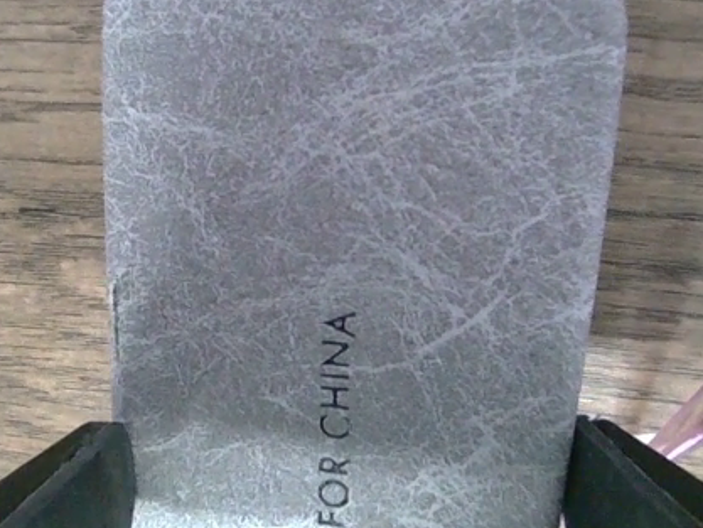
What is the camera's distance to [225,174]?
83 millimetres

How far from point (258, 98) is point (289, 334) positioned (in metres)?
0.031

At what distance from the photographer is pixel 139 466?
9.6 cm

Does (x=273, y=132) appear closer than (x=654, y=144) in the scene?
Yes

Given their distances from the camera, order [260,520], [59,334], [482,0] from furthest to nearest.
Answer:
1. [59,334]
2. [260,520]
3. [482,0]

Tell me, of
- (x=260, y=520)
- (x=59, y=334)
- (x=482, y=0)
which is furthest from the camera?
(x=59, y=334)

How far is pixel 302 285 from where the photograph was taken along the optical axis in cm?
8.6

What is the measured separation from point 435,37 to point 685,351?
0.077 m

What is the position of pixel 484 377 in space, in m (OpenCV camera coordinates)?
(0.017, 0.014, 0.086)

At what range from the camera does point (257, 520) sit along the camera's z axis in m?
0.096

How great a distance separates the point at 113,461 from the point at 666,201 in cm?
9.6

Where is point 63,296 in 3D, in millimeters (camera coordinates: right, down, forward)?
(-58, 6, 132)

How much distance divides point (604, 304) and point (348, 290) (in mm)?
55

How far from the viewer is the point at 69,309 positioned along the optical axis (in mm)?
132

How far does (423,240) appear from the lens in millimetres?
82

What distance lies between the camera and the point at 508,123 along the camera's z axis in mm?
77

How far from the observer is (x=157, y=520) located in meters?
0.098

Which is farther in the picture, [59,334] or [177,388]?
[59,334]

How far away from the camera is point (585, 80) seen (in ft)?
0.247

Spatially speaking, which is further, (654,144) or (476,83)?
(654,144)

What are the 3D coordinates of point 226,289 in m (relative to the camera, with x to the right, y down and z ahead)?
(-0.017, 0.003, 0.087)

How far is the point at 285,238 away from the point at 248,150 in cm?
1.2

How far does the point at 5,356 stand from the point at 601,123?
124 mm
